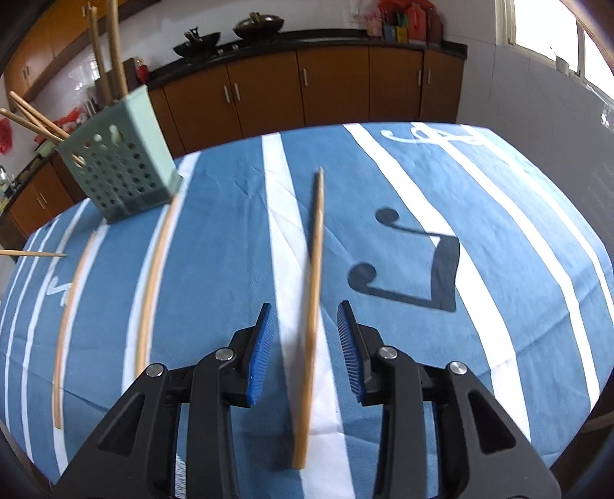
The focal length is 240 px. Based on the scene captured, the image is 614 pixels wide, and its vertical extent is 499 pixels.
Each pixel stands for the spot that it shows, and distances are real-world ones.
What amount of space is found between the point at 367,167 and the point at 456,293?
0.578ft

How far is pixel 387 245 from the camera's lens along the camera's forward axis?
0.606 ft

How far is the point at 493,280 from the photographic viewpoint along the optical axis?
0.15 m

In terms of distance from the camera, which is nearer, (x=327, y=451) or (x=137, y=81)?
(x=327, y=451)

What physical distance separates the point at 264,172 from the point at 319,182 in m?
0.07

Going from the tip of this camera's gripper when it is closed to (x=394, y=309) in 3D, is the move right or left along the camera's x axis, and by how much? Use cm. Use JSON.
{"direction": "right", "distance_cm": 5.8}

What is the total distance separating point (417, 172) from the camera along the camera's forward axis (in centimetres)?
25.1

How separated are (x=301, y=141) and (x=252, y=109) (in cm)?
110.8

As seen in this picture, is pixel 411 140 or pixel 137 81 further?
pixel 137 81

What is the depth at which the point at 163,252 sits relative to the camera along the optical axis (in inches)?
7.96

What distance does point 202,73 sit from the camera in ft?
3.02

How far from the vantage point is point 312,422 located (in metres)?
0.11

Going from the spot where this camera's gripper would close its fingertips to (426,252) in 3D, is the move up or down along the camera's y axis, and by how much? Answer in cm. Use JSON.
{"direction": "up", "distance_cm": 3.4}

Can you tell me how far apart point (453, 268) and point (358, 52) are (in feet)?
4.61

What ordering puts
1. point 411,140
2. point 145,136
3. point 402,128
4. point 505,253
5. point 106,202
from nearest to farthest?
point 505,253, point 145,136, point 106,202, point 411,140, point 402,128

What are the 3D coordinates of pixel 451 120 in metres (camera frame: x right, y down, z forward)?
(1.101, -0.979, 1.359)

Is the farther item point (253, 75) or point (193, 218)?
point (253, 75)

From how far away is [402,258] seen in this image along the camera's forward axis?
0.17 metres

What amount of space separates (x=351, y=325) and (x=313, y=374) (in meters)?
0.06

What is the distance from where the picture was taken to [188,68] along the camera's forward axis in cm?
89.1

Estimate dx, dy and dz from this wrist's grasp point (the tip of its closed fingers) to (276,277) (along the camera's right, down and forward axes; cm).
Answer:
(-2.4, -1.6, 4.5)

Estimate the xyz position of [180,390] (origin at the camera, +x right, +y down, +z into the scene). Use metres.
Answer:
(-0.043, 0.048, 0.062)

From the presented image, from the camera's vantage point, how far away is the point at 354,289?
0.16 m

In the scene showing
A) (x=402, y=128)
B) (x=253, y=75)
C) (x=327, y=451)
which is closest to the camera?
(x=327, y=451)

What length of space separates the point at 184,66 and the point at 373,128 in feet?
4.78

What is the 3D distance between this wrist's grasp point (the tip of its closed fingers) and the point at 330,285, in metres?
0.04

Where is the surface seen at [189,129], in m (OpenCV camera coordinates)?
(-0.698, -0.715, 1.154)
